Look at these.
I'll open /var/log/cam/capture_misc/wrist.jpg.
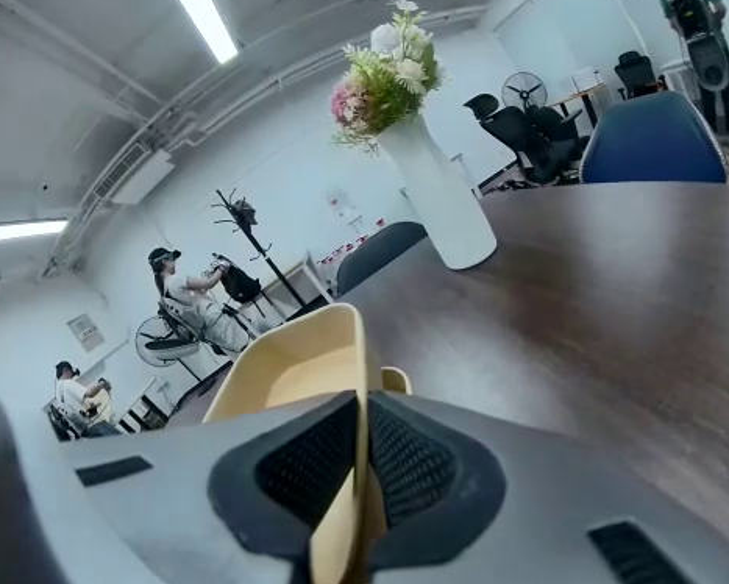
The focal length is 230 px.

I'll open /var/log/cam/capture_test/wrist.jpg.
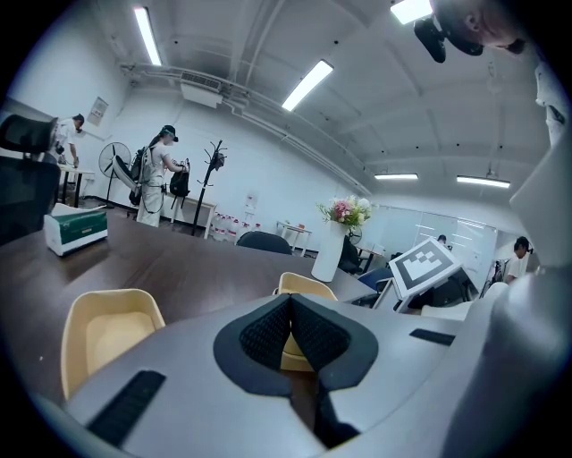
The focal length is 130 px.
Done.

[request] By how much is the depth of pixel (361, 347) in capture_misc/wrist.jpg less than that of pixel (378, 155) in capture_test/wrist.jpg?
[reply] 3.29 m
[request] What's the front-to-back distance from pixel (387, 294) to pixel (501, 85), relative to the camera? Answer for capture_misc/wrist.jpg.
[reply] ~2.40 m
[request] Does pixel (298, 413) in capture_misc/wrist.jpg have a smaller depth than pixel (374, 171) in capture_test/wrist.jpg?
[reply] Yes
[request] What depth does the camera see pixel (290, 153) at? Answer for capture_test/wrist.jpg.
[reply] ~3.36 m
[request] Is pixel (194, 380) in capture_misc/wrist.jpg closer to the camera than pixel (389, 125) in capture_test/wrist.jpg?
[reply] No
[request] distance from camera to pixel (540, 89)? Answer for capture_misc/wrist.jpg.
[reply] ~2.52 m
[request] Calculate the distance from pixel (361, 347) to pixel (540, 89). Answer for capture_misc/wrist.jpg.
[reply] ~5.02 m
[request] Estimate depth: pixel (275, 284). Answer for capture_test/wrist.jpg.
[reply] ~0.38 m
